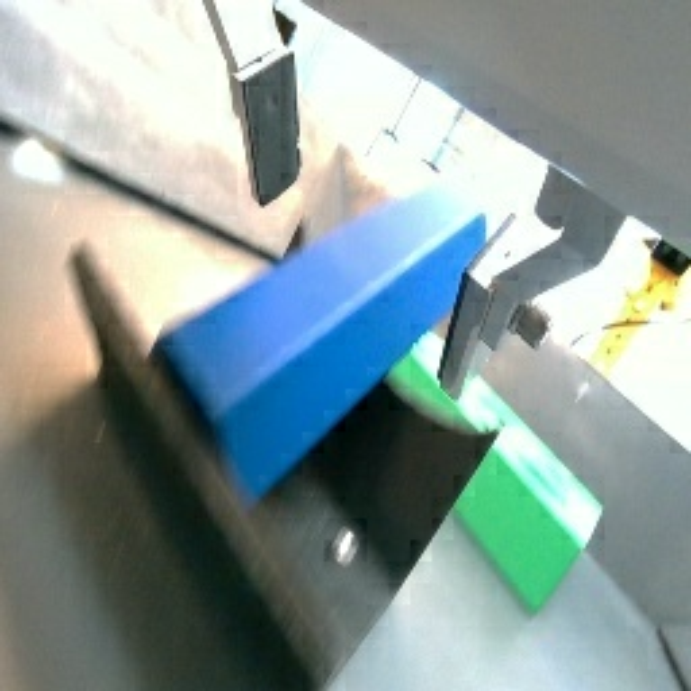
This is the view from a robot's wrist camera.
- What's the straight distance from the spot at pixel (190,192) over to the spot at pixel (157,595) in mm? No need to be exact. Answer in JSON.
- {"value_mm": 312}
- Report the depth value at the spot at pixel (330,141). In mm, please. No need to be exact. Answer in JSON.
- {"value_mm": 663}
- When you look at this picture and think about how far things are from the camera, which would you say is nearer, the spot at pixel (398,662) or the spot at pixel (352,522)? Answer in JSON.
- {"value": "spot at pixel (398,662)"}
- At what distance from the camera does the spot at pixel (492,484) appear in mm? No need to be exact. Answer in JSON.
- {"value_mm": 296}
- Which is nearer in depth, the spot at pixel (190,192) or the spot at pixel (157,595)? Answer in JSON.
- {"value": "spot at pixel (157,595)"}
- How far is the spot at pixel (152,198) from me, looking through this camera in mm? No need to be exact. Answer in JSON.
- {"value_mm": 342}
